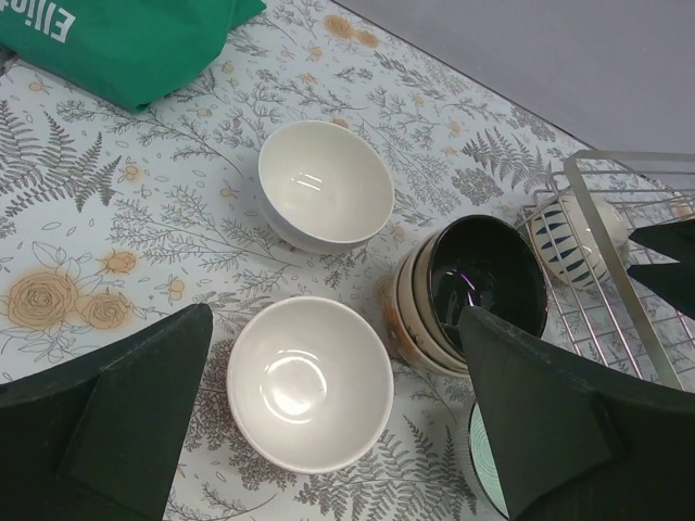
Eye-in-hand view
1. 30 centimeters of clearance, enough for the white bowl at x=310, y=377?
yes
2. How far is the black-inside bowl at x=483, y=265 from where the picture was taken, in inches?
roughly 13.7 inches
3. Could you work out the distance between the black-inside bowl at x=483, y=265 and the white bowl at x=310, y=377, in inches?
roughly 6.5 inches
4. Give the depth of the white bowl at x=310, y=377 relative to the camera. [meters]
roughly 0.330 meters
